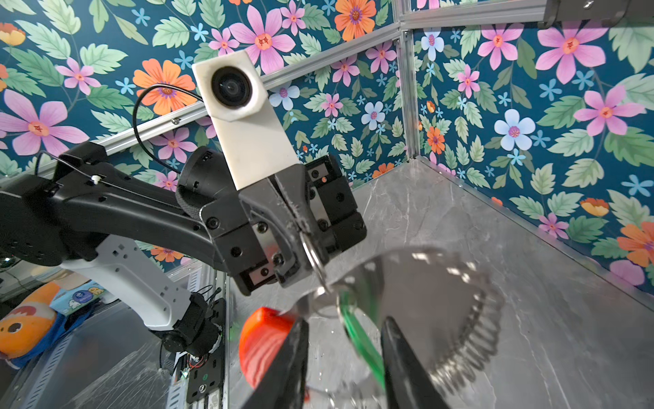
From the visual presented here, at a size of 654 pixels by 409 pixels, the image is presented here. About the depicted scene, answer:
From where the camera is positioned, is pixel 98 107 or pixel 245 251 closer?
pixel 245 251

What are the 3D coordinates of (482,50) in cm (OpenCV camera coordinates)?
(29.8, -29.6, 49.2)

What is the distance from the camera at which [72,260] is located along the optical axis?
0.289 metres

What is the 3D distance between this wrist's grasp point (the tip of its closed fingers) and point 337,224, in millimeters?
85

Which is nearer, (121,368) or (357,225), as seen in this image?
(357,225)

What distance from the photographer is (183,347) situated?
17.78 inches

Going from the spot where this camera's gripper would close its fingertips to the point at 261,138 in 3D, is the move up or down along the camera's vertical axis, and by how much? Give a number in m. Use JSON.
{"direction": "up", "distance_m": 0.090}

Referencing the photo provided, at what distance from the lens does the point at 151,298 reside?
0.375 meters

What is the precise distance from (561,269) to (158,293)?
73.4cm

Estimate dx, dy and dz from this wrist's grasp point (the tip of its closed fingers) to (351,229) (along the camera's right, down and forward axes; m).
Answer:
(0.008, -0.028, 0.080)

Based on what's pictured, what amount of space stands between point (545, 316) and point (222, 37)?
84.2 centimetres

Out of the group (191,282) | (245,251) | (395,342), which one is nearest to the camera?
(395,342)

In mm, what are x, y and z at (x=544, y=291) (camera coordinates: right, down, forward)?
(371, 164, 422)

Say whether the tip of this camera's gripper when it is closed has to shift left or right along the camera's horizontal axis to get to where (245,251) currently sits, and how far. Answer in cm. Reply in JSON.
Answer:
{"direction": "left", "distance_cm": 6.6}

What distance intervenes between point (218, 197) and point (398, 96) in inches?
28.07

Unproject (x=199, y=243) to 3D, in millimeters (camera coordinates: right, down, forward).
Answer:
(-156, 47, 249)

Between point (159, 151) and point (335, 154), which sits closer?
point (159, 151)

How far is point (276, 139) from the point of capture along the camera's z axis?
0.169 meters

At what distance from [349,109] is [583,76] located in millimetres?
524

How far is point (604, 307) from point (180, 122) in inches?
35.72

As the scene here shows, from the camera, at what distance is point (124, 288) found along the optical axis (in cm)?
34.3

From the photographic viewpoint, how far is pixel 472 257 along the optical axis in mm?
507

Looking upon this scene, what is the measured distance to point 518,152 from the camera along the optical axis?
1.682 ft

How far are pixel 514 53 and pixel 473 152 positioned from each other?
9.49 inches

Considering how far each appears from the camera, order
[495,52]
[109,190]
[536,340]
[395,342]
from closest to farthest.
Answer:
[395,342] < [109,190] < [536,340] < [495,52]

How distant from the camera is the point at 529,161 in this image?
498 millimetres

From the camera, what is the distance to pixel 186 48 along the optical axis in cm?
51.9
